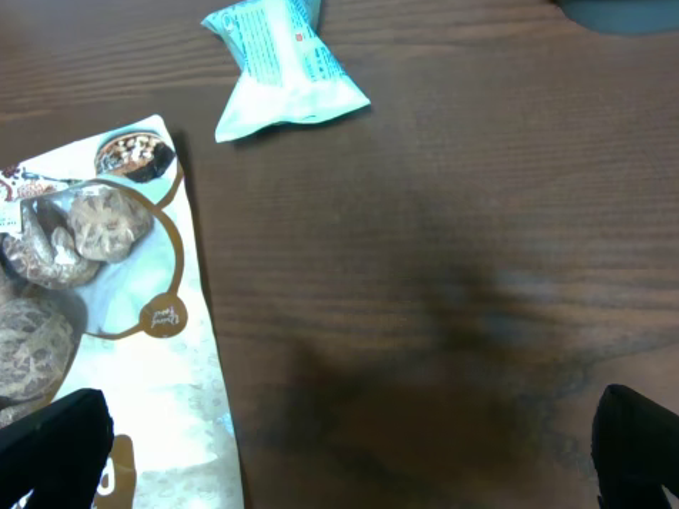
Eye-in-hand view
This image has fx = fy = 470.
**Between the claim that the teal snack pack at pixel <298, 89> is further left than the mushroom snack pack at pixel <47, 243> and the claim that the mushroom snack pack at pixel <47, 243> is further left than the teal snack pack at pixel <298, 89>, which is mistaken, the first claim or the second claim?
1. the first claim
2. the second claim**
1

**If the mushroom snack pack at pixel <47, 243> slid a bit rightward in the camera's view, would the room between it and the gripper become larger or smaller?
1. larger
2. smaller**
2

